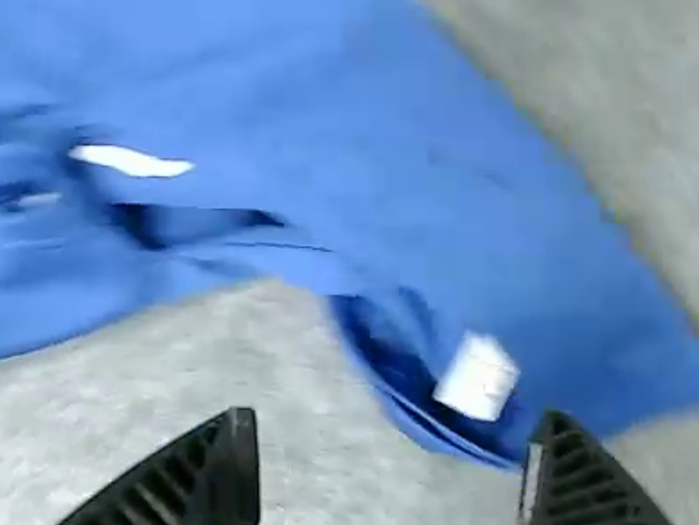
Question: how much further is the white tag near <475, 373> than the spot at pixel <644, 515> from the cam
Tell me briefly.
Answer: 16.5 cm farther.

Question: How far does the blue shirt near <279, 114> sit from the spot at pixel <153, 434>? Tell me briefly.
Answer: Around 11.6 cm, point to point.

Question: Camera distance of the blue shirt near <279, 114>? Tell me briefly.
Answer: 26.6 cm, roughly.

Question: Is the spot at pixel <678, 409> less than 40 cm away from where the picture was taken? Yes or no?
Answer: Yes.

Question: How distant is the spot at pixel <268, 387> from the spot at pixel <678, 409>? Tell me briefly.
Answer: Looks like 13.5 cm.

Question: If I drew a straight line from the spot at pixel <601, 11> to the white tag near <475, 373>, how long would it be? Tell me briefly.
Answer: roughly 12.1 cm

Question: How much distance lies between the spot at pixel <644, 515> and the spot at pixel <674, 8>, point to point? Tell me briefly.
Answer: I'd say 21.4 cm.

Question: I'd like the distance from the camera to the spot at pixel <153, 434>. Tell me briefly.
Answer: I'd say 27.6 cm.

